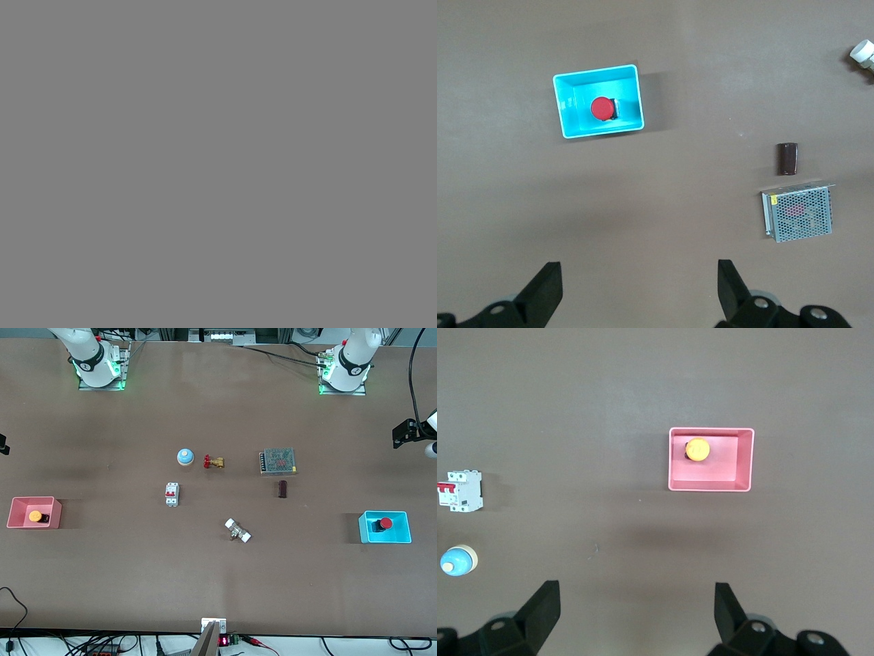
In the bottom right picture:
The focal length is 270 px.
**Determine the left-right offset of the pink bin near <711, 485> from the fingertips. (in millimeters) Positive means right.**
115

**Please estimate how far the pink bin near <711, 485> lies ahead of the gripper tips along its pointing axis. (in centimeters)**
33.9

